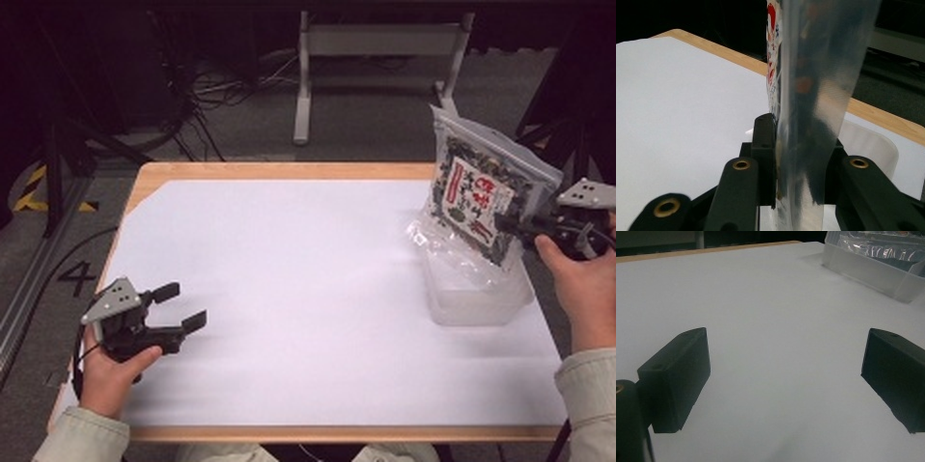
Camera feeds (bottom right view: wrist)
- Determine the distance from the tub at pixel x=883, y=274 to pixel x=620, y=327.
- 43.8cm
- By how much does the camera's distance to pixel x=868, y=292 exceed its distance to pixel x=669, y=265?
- 6.2cm
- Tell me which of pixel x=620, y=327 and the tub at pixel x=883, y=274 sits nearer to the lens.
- pixel x=620, y=327
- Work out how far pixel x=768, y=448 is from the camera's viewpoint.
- 15.2cm
